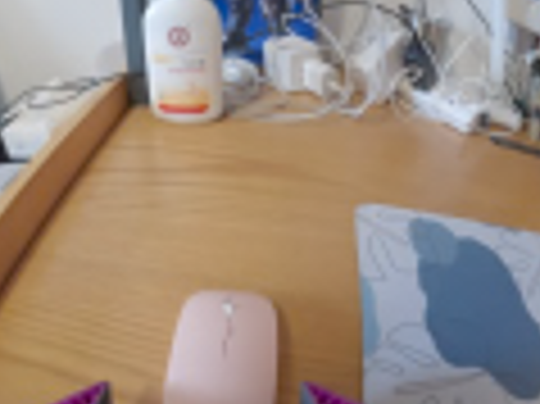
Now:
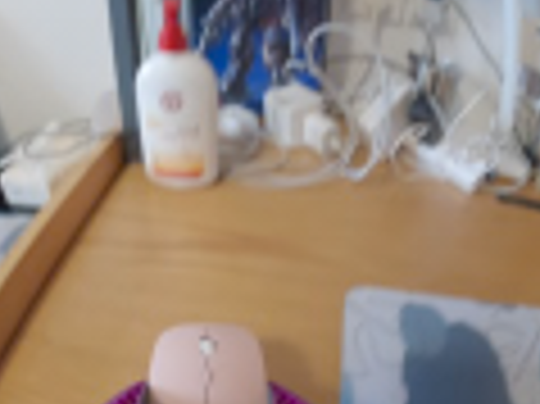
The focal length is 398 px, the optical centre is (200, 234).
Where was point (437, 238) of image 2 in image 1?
[438, 168]
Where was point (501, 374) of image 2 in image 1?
[515, 287]
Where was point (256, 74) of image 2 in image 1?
[255, 25]
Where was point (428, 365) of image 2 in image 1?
[443, 273]
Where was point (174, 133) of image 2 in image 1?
[180, 67]
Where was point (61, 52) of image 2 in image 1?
[61, 14]
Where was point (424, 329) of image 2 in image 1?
[435, 241]
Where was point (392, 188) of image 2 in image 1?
[391, 126]
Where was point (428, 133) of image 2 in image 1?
[423, 77]
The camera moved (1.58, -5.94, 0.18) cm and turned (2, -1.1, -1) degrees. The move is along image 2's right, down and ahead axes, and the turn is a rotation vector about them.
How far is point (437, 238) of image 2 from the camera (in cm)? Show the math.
In image 1: (438, 168)
Lens distortion: too large to triangulate
Estimated depth ≈ 37.4 cm
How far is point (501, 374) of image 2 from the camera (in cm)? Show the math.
In image 1: (515, 287)
Lens distortion: too large to triangulate
Estimated depth ≈ 24.5 cm
